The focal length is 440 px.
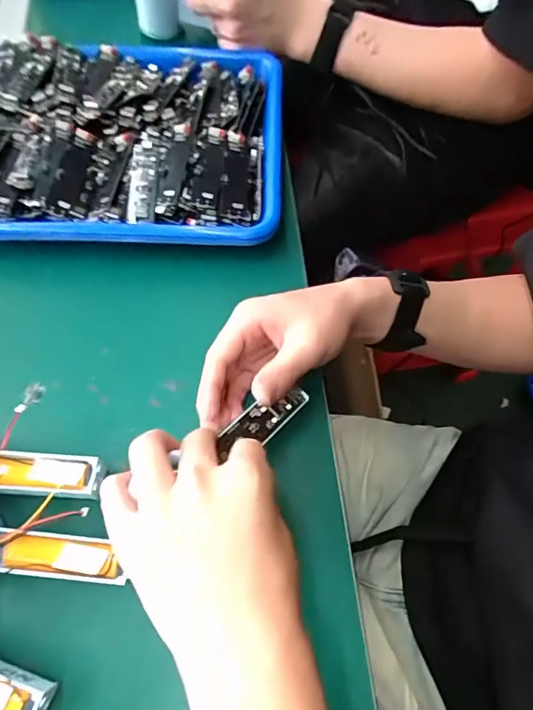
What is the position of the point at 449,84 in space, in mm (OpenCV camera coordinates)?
(193, -280, 496)

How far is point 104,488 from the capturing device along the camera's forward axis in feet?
0.78

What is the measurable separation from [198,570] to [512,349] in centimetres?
32.6

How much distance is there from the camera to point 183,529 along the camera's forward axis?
0.633ft

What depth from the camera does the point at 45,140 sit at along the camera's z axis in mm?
438

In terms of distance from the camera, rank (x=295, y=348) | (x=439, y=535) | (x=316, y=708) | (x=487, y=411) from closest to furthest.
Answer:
(x=316, y=708)
(x=295, y=348)
(x=439, y=535)
(x=487, y=411)

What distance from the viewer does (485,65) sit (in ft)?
1.51

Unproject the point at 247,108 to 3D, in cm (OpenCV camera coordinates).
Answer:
(-1.9, -24.4, 47.1)

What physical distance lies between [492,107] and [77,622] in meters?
0.62

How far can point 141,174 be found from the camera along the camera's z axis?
42.7cm

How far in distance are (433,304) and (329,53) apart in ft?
1.03

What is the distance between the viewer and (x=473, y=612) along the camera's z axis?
1.133 ft

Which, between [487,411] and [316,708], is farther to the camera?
[487,411]

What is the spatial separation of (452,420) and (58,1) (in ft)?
2.92

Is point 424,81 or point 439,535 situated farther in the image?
point 424,81

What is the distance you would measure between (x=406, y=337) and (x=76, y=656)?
1.091 ft

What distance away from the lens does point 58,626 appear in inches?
11.21

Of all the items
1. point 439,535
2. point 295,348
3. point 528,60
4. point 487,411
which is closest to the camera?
point 295,348

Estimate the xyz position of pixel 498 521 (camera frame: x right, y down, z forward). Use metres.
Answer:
(0.194, 0.140, 0.353)

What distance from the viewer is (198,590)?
0.19m

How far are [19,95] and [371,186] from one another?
1.330 feet

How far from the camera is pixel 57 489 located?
288 millimetres
